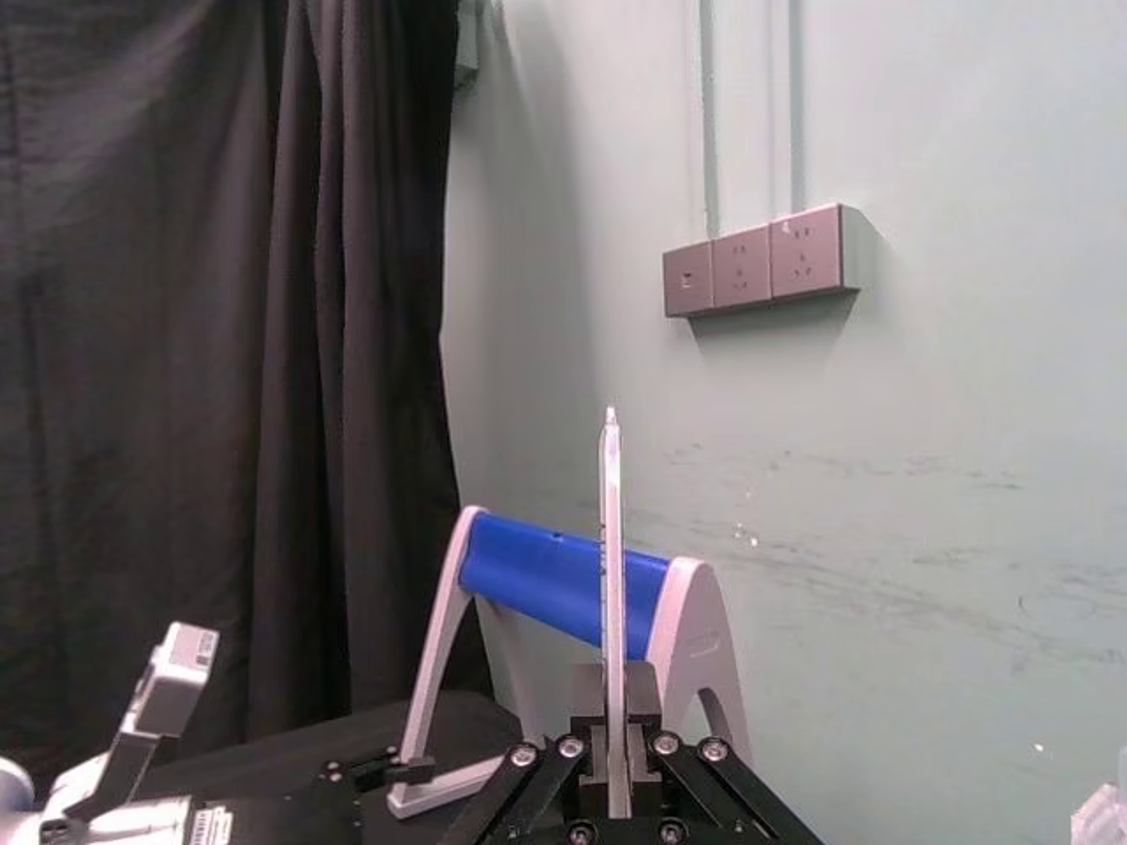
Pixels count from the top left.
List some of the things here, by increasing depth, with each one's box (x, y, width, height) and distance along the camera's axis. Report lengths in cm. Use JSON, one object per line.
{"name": "blue and white rack", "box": [387, 507, 363, 312], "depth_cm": 41.8}
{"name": "black curtain", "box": [0, 0, 458, 778], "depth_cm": 115.2}

